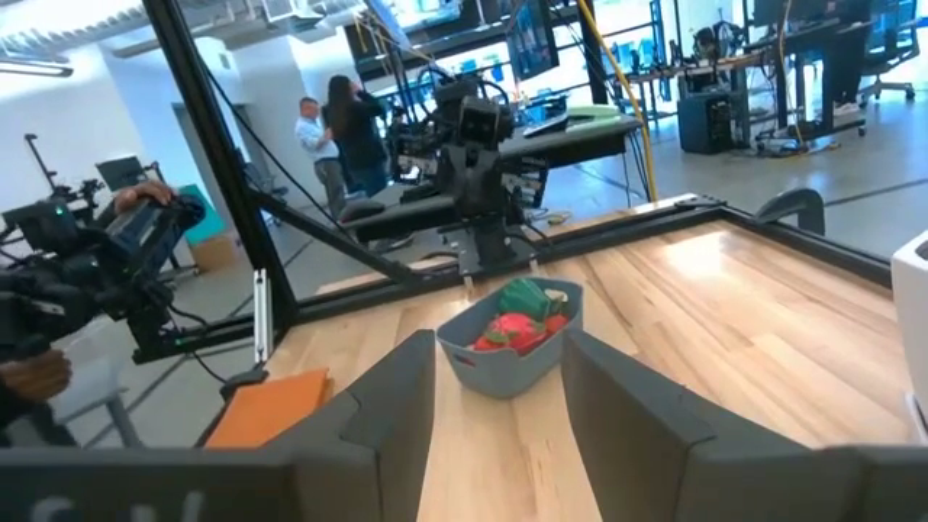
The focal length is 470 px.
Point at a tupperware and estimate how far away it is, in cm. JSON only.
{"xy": [511, 353], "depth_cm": 43.0}
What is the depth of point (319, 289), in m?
0.90
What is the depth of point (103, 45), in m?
4.51
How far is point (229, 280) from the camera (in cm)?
430.1
